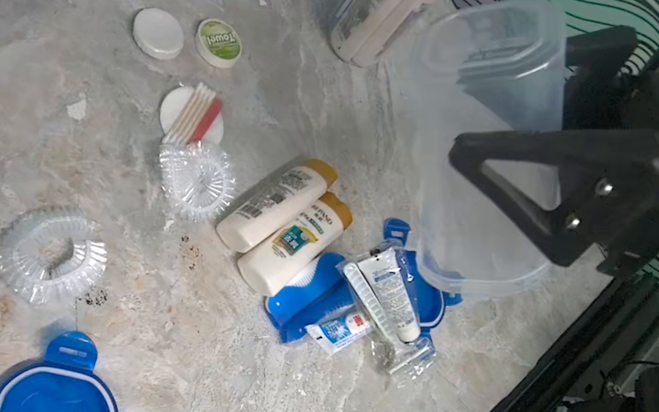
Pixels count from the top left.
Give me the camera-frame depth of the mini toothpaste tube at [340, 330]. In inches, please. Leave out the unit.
17.2
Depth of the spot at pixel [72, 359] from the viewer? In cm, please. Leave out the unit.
29.2
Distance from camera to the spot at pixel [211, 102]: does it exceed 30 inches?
No
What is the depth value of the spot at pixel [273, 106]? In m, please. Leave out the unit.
0.498
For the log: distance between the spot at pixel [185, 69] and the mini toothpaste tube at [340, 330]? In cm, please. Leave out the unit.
26.3
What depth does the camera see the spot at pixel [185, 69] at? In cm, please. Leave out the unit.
45.4
